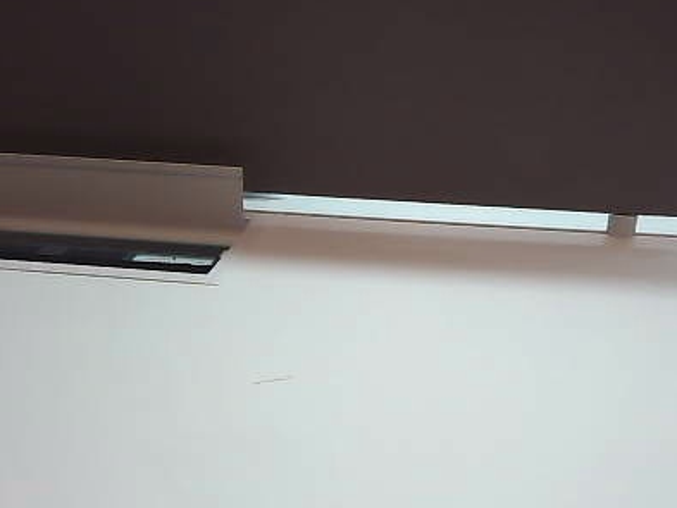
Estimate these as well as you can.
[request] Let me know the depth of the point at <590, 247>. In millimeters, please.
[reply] 648 mm
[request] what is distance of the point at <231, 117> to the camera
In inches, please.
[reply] 27.0 in
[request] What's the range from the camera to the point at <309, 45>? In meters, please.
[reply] 0.648 m
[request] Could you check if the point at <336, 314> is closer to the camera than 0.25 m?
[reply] No
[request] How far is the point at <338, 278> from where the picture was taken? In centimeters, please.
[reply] 59.7 cm
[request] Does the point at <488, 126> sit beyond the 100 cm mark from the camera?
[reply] No
